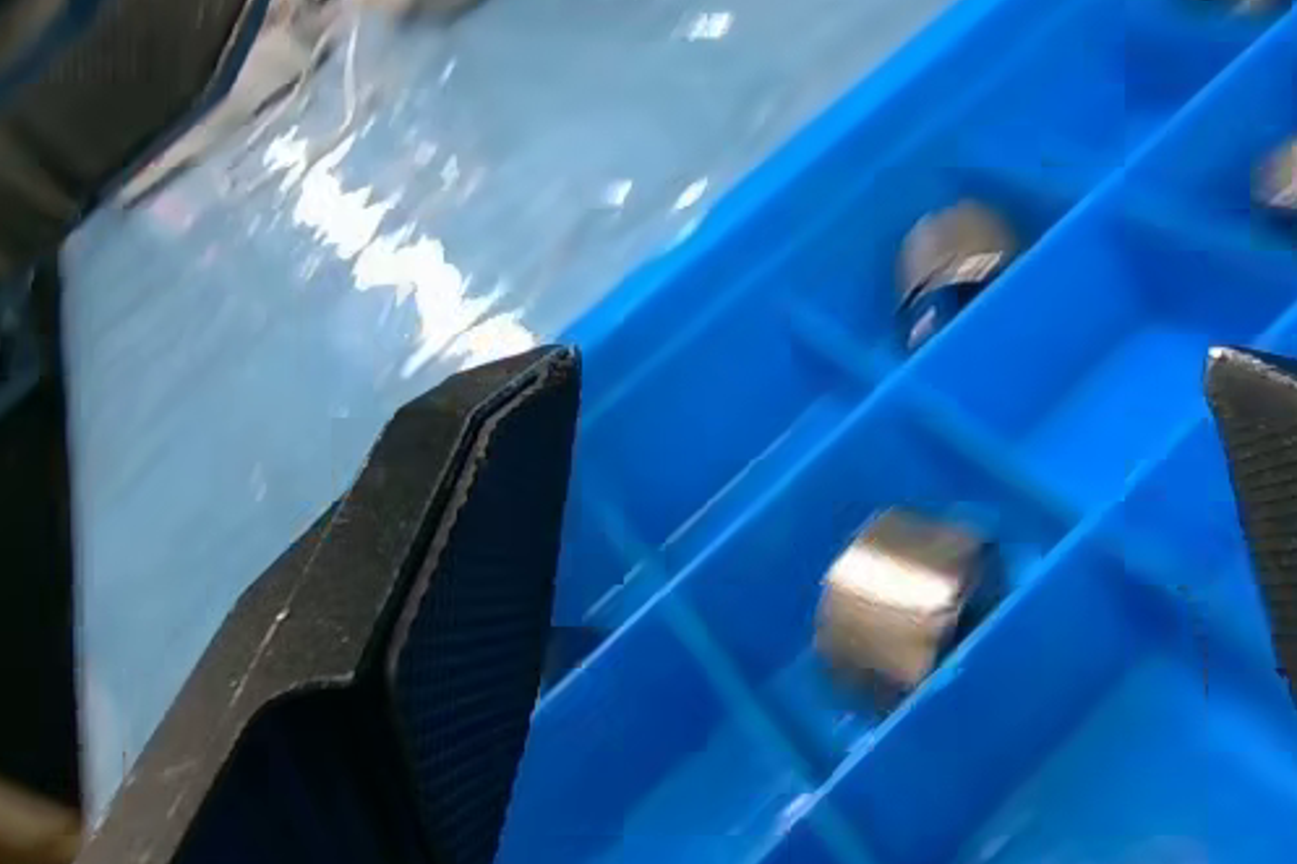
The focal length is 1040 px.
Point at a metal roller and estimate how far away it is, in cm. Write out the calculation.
Pixel: (909, 586)
Endpoints: (833, 672), (961, 527)
Apparent size = √((961 - 833)² + (672 - 527)²) = 193 px
True size ≈ 3.1 cm
Distance from the camera = focal length × true size / apparent size = 1040 × 3.1 / 193 = 16.7 cm
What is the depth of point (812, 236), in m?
0.209
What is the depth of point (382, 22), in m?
0.752
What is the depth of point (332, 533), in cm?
6.9
